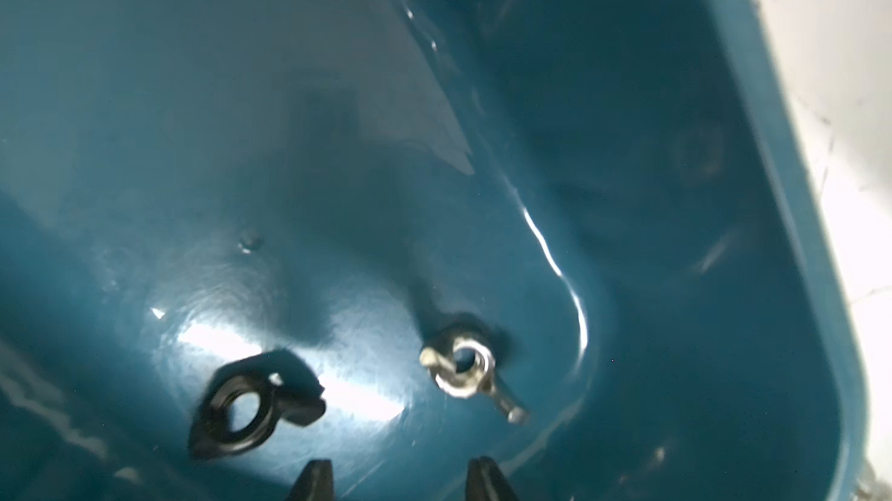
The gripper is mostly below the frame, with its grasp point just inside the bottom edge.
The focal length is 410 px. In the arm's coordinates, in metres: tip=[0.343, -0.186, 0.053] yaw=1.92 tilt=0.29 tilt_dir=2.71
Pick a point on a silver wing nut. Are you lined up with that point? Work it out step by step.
Silver wing nut: at (466, 370)
Where the gripper would land: (378, 393)
Gap right in the image ~ 0.028 m
Gap up in the image ~ 0.007 m
Image right, in the arm's axes = (cos(yaw), sin(yaw)) = (cos(1.92), sin(1.92)) = (-0.342, 0.940)
Image up, in the arm's axes = (-sin(yaw), cos(yaw)) = (-0.940, -0.342)
Move = gap right * image right + gap up * image up = 0.028 * (-0.342, 0.940) + 0.007 * (-0.940, -0.342) = (-0.016, 0.024) m
Target = tip + move = (0.343, -0.186) + (-0.016, 0.024) = (0.327, -0.162) m
Distance to move = sqrt((-0.016)**2 + 0.024**2) = 0.029 m
Lined up (within 0.02 m)? 0.029 >= 0.02, so no
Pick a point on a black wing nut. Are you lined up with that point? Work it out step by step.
Black wing nut: at (248, 413)
Where the gripper would land: (378, 393)
Gap right in the image ~ -0.038 m
Gap up in the image ~ 0.000 m
Image right, in the arm's axes = (cos(yaw), sin(yaw)) = (cos(1.92), sin(1.92)) = (-0.342, 0.940)
Image up, in the arm's axes = (-sin(yaw), cos(yaw)) = (-0.940, -0.342)
Move = gap right * image right + gap up * image up = -0.038 * (-0.342, 0.940) + 0.000 * (-0.940, -0.342) = (0.013, -0.036) m
Target = tip + move = (0.343, -0.186) + (0.013, -0.036) = (0.356, -0.222) m
Distance to move = sqrt(0.013**2 + (-0.036)**2) = 0.038 m
Lined up (within 0.02 m)? 0.038 >= 0.02, so no
